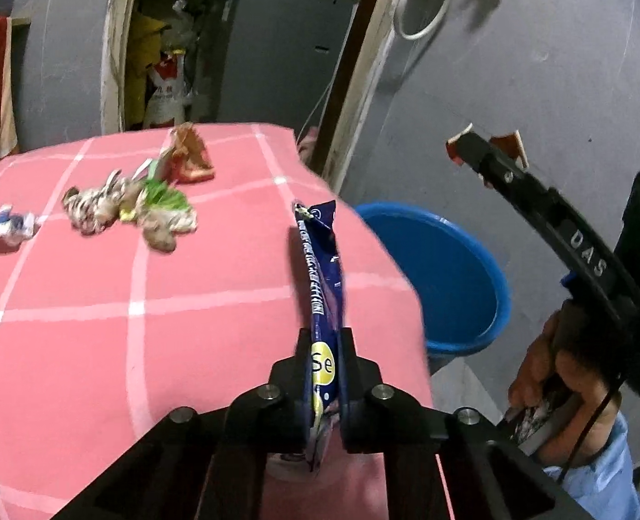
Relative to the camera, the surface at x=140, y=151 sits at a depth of 0.24 metres.
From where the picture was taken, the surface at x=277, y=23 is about 0.75 metres away.
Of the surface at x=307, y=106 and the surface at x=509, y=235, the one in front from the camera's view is the surface at x=509, y=235.
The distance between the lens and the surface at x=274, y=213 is 0.19 metres.
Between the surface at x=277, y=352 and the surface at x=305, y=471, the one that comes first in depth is the surface at x=305, y=471.
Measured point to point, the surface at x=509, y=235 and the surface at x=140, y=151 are 0.75 metres apart.
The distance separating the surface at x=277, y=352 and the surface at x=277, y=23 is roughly 1.11 metres.
